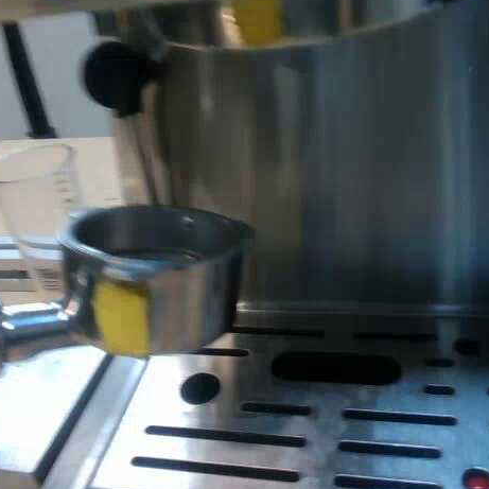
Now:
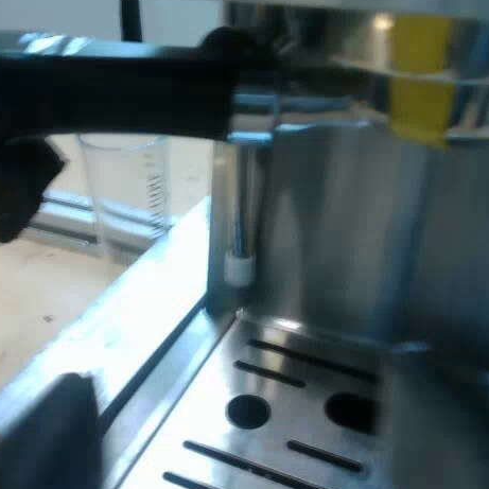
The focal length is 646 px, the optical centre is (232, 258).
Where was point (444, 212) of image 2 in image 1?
[335, 168]
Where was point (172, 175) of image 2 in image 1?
[90, 201]
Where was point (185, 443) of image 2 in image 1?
[147, 429]
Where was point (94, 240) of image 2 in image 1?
[26, 275]
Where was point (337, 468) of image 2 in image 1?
[290, 416]
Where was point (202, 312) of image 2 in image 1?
hidden
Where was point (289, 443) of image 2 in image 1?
[243, 406]
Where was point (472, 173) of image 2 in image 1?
[349, 127]
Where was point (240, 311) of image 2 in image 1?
hidden
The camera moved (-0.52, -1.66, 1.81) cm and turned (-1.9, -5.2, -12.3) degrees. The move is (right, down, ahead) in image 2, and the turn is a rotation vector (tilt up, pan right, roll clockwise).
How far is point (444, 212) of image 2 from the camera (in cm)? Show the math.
In image 1: (335, 168)
Lens distortion: small
Without the rotation = (335, 168) rotated by (1.9, 5.2, 12.3) degrees = (416, 175)
Parallax in y = 175 − 212 = -37 px
Pixels from centre = 175 − 258 = -83 px
Depth = (focal length × move down − pixels from centre × move ahead) / parallax = (646 × (-1.66) − (-83) × 1.81) / (-37) = (-1072.36 − (-150.23)) / (-37) = -922.13 / (-37) = 24.9 cm
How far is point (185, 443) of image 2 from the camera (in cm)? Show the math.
In image 1: (147, 429)
Lens distortion: small
Without the rotation = (147, 429) rotated by (1.9, 5.2, 12.3) degrees = (175, 389)
Parallax in y = 389 − 443 = -54 px
Pixels from centre = 389 − 258 = 131 px
Depth = (focal length × move down − pixels from centre × move ahead) / parallax = (646 × (-1.66) − 131 × 1.81) / (-54) = (-1072.36 − 237.11) / (-54) = -1309.47 / (-54) = 24.2 cm
